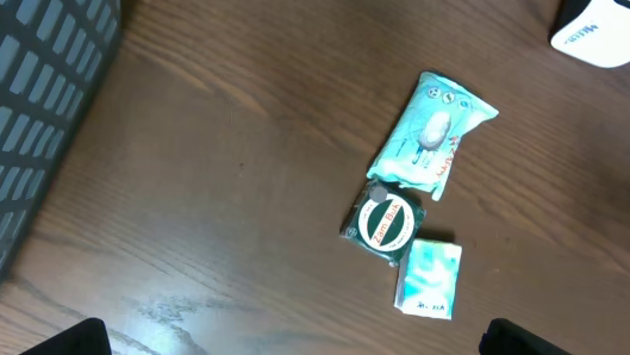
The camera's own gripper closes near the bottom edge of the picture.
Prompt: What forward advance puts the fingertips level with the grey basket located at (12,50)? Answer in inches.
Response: 6.2 inches

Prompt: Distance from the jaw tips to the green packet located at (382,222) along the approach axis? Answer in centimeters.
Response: 26.2 centimeters

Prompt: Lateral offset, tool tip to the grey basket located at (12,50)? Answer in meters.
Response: left: 0.156 meters

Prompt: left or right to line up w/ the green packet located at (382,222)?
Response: right

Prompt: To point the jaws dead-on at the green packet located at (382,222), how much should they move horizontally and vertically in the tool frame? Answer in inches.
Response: right: 3.5 inches; down: 4.3 inches

